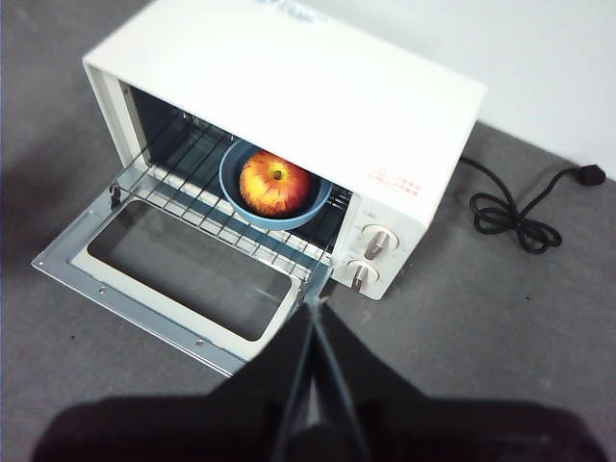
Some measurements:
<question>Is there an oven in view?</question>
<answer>Yes</answer>
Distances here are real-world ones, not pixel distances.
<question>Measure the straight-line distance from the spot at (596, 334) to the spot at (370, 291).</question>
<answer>Approx. 310 mm</answer>
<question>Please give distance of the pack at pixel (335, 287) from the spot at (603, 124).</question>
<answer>No pack visible</answer>
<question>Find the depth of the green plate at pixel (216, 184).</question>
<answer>Not in frame</answer>
